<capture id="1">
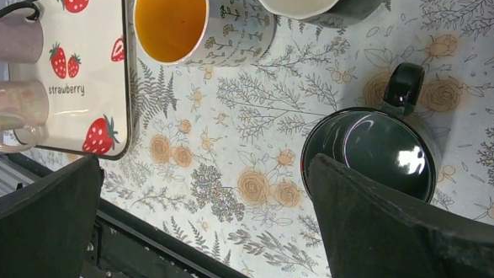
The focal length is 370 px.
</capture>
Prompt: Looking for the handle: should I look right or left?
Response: Right

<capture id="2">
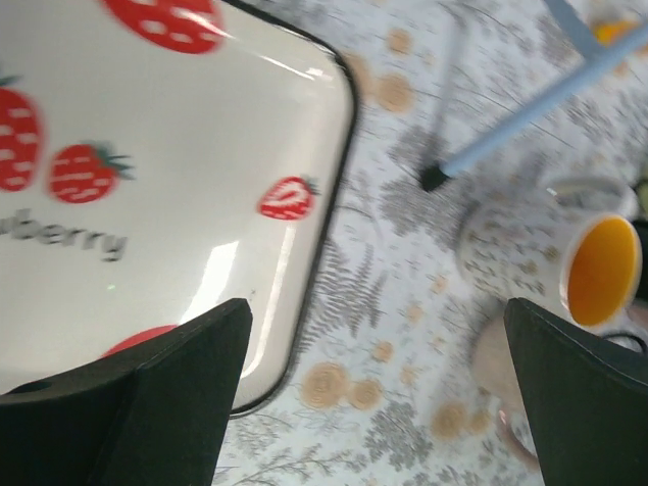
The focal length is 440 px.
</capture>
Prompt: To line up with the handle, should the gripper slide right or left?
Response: Right

